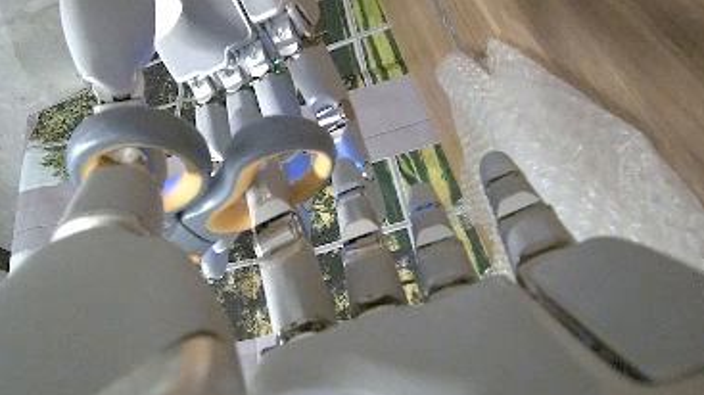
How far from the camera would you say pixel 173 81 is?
91.5 cm

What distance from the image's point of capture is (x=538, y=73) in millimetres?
307

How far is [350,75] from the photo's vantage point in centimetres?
83.7

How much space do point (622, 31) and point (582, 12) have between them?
0.034 meters

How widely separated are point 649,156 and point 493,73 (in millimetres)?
154

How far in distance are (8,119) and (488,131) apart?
123.9cm

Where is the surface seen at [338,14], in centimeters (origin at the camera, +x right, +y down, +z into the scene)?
(-3.4, -35.4, 90.3)

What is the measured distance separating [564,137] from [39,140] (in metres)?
1.070

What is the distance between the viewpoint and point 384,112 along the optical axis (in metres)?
0.782

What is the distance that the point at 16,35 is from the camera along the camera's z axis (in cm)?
86.6

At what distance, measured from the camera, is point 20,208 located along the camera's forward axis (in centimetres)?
79.2

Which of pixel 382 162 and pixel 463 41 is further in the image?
pixel 382 162

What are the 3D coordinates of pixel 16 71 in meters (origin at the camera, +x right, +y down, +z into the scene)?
(-0.815, -0.281, 0.933)

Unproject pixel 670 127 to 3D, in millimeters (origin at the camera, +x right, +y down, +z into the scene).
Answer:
(147, -30, 224)

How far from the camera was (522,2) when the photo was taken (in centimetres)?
31.9

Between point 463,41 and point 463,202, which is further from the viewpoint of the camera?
point 463,202

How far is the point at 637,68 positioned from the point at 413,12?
0.441 meters

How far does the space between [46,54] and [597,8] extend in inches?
43.85

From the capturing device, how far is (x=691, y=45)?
198 mm

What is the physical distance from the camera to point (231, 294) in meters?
0.677
